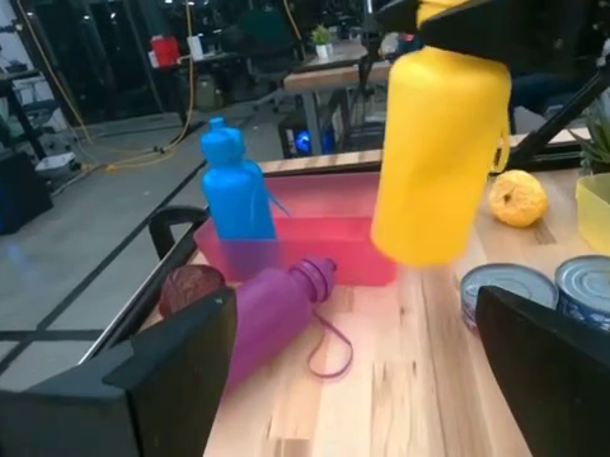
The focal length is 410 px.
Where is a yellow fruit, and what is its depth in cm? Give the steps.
Position in the image: (517, 197)
Edges: (493, 187), (543, 212)
Span in the image = √((543 − 493)² + (212 − 187)²) = 56 px
Real span ≈ 6.7 cm
Depth = focal length × real span / span in the image = 410 × 6.7 / 56 = 49.1 cm
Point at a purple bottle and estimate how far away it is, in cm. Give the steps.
Position in the image: (280, 296)
Edges: (241, 285), (291, 339)
Span in the image = √((291 − 241)² + (339 − 285)²) = 74 px
Real span ≈ 7.0 cm
Depth = focal length × real span / span in the image = 410 × 7.0 / 74 = 38.8 cm
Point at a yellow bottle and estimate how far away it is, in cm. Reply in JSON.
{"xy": [449, 86], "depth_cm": 22.4}
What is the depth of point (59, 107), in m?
4.139
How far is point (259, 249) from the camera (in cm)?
48.4
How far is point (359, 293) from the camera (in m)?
0.467
